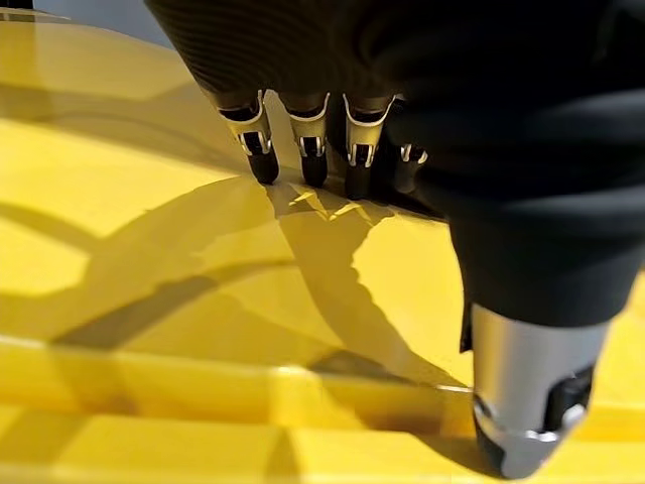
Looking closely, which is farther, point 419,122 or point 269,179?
point 269,179

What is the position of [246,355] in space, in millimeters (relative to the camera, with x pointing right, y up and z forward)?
(-23, -26, 87)

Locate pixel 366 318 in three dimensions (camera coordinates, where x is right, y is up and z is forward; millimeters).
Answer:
(13, -20, 111)

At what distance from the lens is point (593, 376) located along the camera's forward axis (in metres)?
0.063

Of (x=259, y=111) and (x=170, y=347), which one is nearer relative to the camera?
(x=170, y=347)

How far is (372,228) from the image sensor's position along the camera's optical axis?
15.9 centimetres

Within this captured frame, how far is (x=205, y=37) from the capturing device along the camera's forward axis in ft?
0.243

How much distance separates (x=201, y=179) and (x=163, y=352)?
0.096 metres

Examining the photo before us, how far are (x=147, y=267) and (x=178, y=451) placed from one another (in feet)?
0.198

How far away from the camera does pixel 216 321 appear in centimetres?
9.4

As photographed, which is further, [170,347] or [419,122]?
[170,347]

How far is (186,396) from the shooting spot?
0.081 m

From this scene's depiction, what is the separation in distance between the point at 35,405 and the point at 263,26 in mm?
102

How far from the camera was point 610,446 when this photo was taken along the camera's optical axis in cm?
9.4

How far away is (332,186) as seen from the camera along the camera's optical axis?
184 mm

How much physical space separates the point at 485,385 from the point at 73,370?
0.095 meters

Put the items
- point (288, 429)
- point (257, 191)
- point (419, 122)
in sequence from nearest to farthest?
point (419, 122)
point (288, 429)
point (257, 191)

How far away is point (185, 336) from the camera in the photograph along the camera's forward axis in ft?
0.286

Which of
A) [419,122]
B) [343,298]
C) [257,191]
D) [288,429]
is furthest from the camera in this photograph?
[257,191]

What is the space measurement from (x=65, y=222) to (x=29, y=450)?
0.077 metres

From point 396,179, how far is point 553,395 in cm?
13.3

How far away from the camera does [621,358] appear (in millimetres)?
115

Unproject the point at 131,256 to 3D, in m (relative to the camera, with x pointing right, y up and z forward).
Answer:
(-0.066, 0.001, 0.105)
